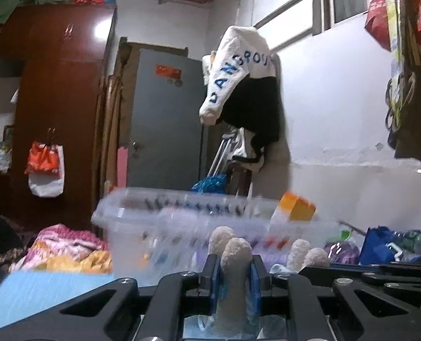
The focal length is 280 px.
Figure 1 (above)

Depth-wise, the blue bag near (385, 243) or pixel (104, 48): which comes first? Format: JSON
{"result": "blue bag near (385, 243)"}
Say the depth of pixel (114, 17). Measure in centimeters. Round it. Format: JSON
{"result_cm": 241}
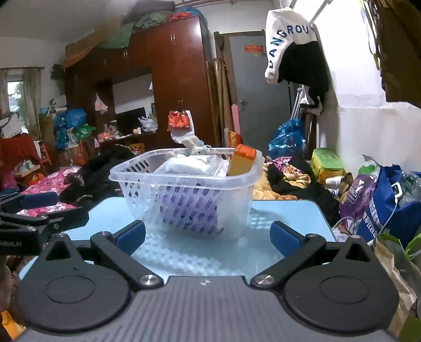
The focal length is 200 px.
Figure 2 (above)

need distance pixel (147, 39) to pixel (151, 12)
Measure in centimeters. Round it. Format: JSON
{"result_cm": 56}
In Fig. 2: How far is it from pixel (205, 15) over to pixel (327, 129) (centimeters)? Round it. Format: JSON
{"result_cm": 271}
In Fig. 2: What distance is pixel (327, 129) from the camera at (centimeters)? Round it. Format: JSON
{"result_cm": 126}
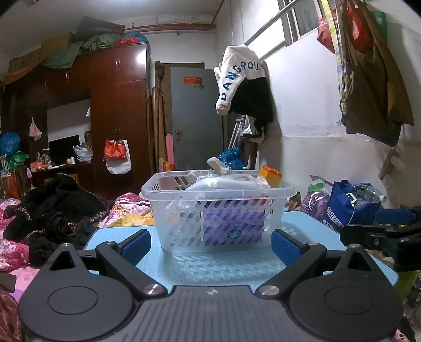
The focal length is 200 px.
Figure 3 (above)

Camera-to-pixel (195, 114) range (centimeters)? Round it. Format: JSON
{"result_cm": 272}
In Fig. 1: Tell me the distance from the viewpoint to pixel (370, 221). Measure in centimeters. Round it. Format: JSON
{"result_cm": 92}
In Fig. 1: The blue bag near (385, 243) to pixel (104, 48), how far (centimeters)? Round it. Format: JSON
{"result_cm": 253}
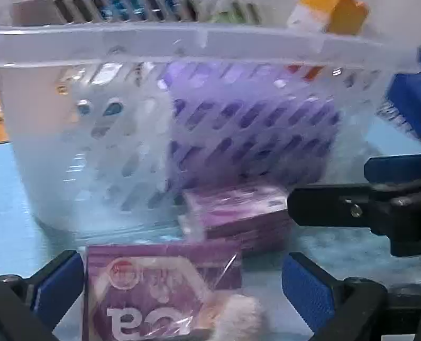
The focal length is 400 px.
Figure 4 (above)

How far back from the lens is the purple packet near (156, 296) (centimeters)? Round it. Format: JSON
{"result_cm": 15}
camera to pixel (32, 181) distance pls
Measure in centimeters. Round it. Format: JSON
{"result_cm": 21}
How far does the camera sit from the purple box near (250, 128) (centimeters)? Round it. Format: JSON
{"result_cm": 23}
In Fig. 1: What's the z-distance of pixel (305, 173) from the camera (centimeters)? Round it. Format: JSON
{"result_cm": 132}
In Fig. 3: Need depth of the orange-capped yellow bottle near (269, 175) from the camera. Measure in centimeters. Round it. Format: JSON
{"result_cm": 39}
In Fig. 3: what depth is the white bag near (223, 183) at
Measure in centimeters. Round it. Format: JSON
{"result_cm": 37}
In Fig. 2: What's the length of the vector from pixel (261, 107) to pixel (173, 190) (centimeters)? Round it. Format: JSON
{"result_cm": 260}
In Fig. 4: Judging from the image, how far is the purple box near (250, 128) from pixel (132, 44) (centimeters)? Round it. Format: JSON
{"result_cm": 9}
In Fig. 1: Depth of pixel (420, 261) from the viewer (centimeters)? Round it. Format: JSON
{"result_cm": 60}
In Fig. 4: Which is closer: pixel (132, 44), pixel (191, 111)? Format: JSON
{"result": "pixel (132, 44)"}
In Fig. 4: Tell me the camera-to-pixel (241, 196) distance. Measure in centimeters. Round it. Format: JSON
{"result_cm": 23}
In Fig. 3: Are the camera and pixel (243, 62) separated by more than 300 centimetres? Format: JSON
{"result": false}
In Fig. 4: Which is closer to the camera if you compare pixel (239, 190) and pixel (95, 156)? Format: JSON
{"result": "pixel (95, 156)"}
